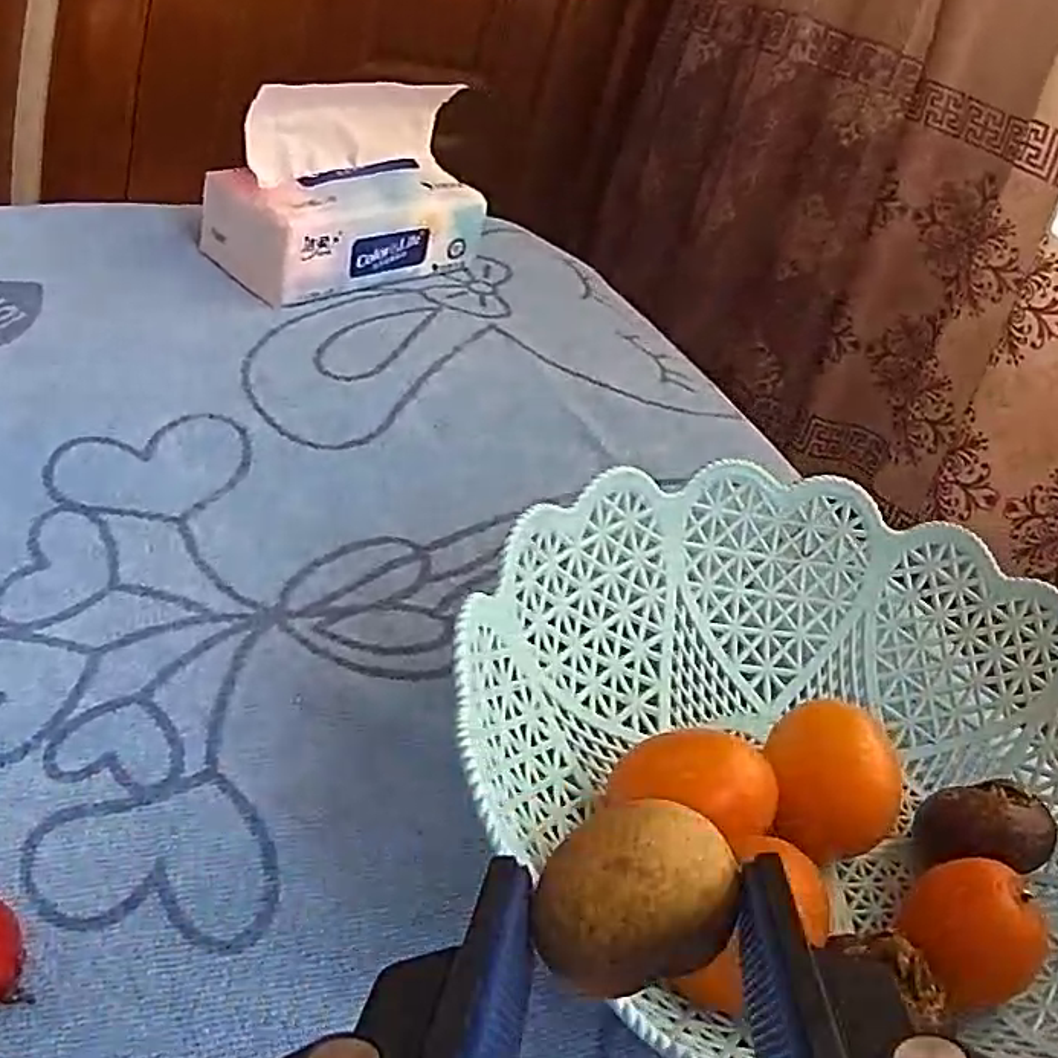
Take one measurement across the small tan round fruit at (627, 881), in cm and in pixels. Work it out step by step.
Physical span ≈ 2.3 cm
Opposite edges: (600, 809), (663, 976)
Apparent span = √((663 - 600)² + (976 - 809)²) = 178 px
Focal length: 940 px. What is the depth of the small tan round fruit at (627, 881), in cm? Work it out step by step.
Distance from the camera = focal length × physical span / apparent span = 940 × 2.3 / 178 = 12.1 cm
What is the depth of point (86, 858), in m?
0.187
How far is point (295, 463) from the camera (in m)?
0.317
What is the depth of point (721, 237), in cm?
91.3
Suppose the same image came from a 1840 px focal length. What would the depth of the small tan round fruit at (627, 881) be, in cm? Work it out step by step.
Distance from the camera = focal length × physical span / apparent span = 1840 × 2.3 / 178 = 23.8 cm
